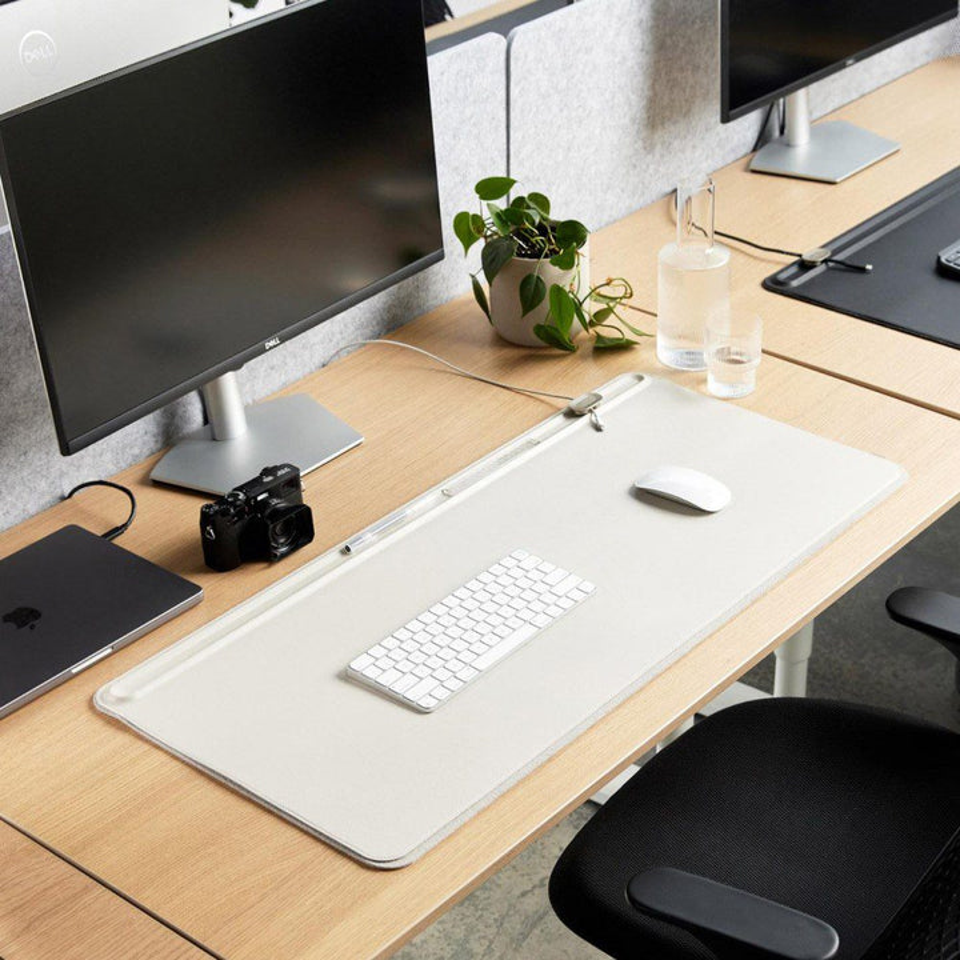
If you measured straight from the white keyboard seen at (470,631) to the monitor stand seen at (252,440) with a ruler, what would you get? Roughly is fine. 0.5 meters
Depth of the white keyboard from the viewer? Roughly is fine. 2.5 meters
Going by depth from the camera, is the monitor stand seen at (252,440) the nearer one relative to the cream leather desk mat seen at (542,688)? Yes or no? No
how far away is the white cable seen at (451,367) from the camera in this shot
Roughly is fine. 3.0 meters
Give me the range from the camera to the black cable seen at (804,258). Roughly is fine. 3.2 meters
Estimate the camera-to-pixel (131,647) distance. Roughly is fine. 2.5 meters
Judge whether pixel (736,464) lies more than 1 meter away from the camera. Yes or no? Yes
